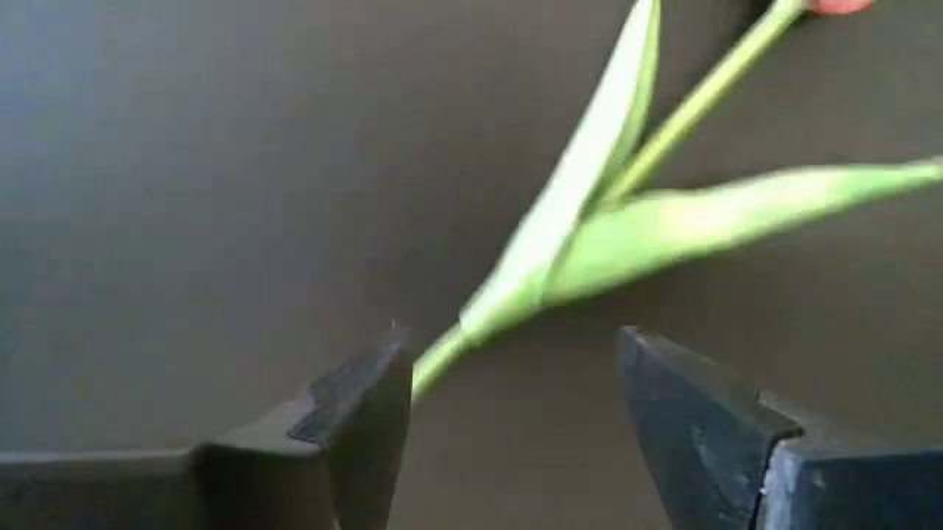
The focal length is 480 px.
If every pixel's x is replaced by image width minus x, does the leaves located at (634,221) then sit to the right or left of the stem located at (441,354)?
=> left
If something struck the leaves located at (634,221) on its left as seen in the photo, would the leaves located at (634,221) move toward the middle or the edge of the frame?
=> the edge
